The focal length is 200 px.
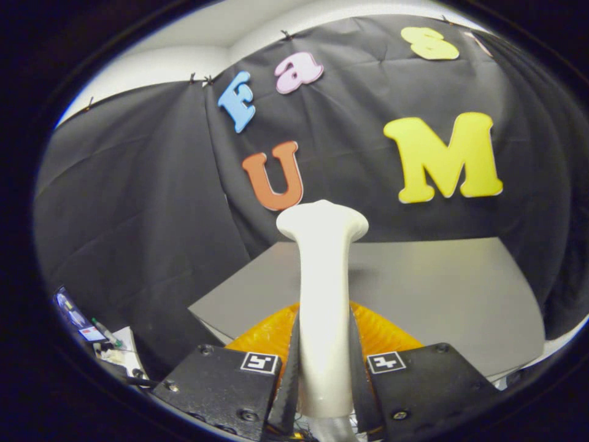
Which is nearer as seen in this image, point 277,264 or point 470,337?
point 470,337

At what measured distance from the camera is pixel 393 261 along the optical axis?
30.4 centimetres

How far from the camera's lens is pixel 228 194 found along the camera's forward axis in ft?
2.914

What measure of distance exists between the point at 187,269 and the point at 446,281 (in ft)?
3.015

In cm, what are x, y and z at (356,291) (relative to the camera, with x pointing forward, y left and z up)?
(26.0, -8.7, -11.9)

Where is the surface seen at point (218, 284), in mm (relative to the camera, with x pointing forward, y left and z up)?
(867, 385, -346)

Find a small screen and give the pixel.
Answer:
(72, 314)

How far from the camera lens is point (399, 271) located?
10.80 inches

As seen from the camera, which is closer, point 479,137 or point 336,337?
point 336,337

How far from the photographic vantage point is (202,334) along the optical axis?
2.439ft

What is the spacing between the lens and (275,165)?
2.438 feet

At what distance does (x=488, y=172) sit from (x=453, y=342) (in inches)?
22.77

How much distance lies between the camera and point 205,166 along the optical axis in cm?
85.8

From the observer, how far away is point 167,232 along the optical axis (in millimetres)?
727

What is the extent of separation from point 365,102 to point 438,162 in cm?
31.8

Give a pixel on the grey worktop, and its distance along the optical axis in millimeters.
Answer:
[451, 294], 178 millimeters

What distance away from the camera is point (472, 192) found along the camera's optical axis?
1.362 ft

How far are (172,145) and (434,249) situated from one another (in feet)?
3.493

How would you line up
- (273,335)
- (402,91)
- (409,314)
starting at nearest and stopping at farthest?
(273,335)
(409,314)
(402,91)
